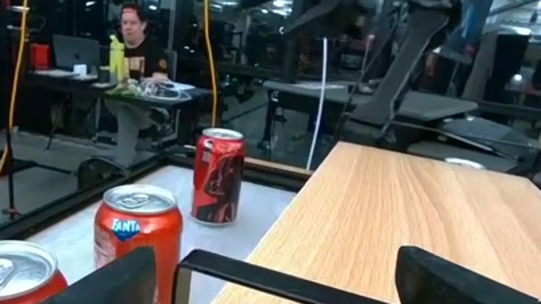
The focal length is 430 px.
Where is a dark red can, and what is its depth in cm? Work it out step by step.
Location: (219, 178)
Opposite edges: (210, 222), (224, 128)
Size in the image = sqrt((224 - 210)^2 + (222 - 128)^2) = 95 px
Real size: about 12.5 cm
Depth = focal length * real size / size in the image = 430 * 12.5 / 95 = 56.6 cm
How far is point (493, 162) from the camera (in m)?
1.015
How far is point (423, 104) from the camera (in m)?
1.310
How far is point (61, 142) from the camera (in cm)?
390.6
